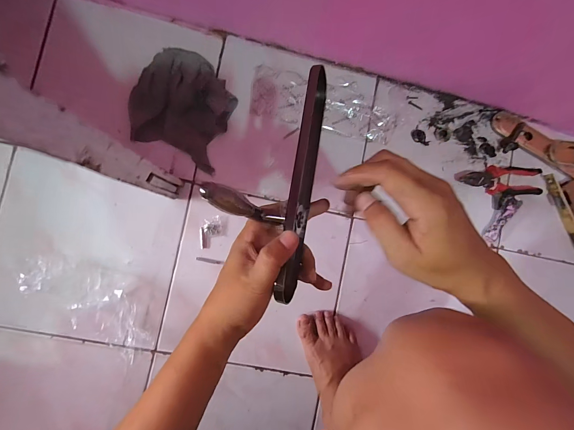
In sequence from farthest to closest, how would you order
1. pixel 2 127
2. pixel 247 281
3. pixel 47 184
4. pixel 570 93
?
1. pixel 570 93
2. pixel 47 184
3. pixel 247 281
4. pixel 2 127

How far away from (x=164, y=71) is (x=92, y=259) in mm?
341

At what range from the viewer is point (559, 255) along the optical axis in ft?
1.926

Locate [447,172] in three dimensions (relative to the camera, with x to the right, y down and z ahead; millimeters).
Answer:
(318, -85, 573)

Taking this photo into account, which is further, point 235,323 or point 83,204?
point 83,204

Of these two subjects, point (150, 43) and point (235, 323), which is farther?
point (150, 43)

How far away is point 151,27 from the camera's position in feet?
1.702

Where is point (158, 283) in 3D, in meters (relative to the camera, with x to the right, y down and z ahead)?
(-0.226, 0.121, 0.510)

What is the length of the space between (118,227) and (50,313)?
172 mm

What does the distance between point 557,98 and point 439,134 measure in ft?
0.795

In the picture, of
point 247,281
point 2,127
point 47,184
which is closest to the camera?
point 2,127

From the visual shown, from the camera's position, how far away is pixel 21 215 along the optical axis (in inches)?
19.39

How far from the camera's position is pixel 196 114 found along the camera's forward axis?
50.1 cm

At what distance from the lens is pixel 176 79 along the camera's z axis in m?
0.485

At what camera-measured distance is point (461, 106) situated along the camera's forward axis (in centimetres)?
58.1

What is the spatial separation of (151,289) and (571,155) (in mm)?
860

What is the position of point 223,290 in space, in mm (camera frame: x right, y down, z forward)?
(-59, 70, 268)

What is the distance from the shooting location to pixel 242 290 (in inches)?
10.18

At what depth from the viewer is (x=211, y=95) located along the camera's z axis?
1.645 feet

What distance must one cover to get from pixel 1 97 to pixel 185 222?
37.4 centimetres

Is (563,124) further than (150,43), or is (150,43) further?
(563,124)

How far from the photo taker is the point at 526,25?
0.555m

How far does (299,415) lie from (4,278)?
0.549 meters
